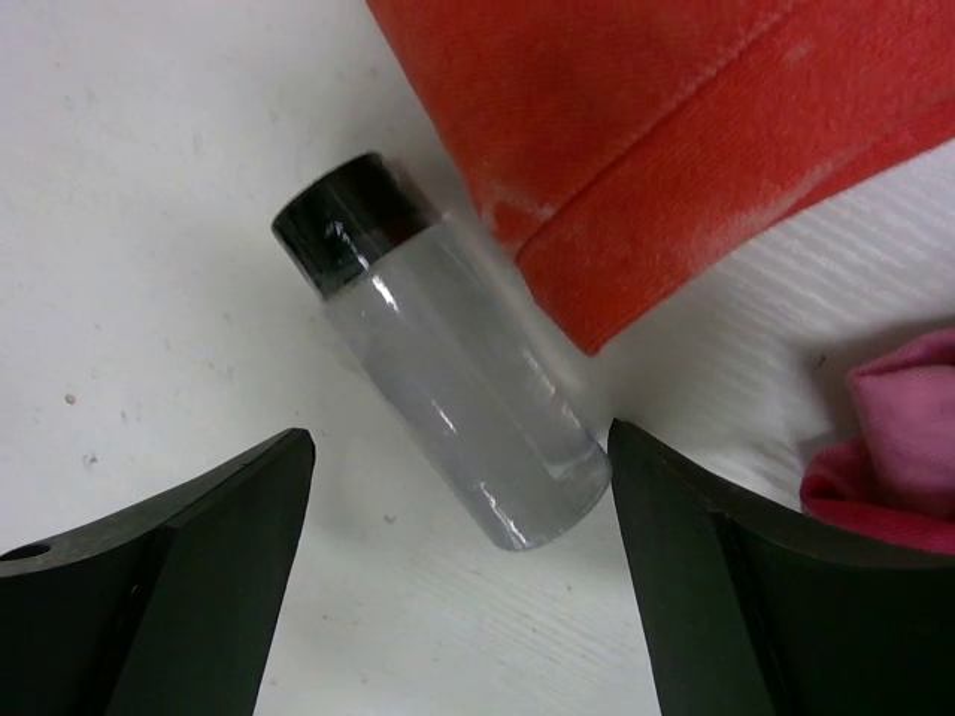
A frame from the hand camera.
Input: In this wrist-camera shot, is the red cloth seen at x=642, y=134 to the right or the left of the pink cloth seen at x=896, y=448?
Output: left
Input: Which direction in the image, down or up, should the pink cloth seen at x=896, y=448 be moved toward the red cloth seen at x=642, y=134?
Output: up
